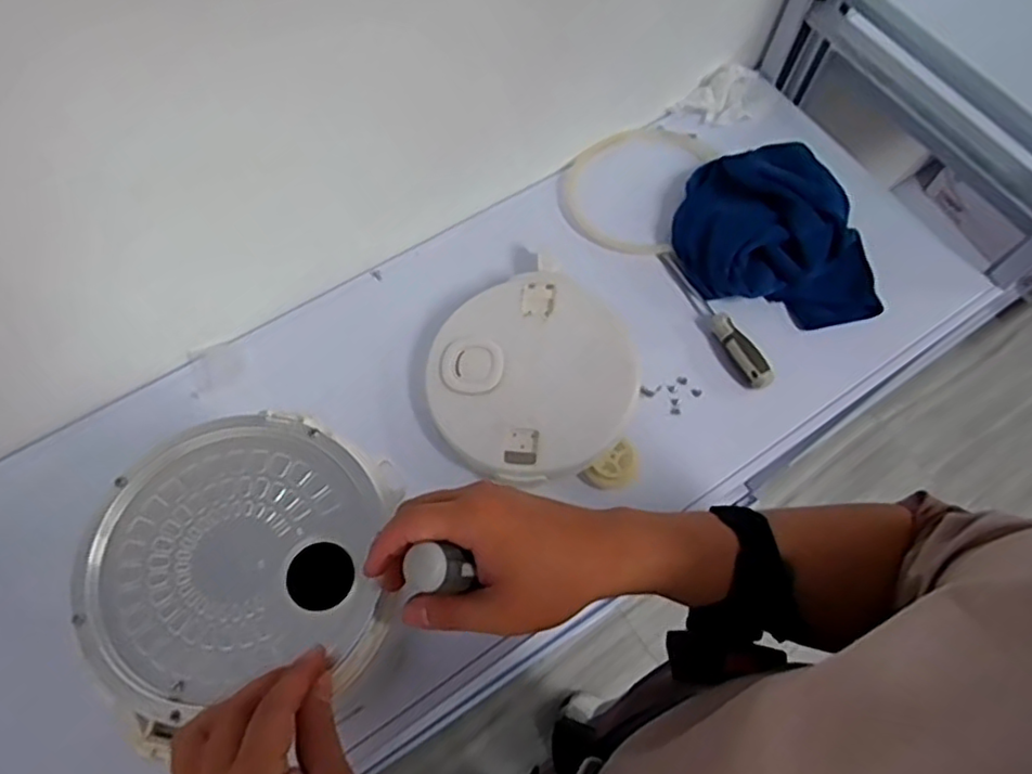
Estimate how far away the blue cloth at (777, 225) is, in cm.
74.1
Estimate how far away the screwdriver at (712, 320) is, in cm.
73.8
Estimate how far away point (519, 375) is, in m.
0.665
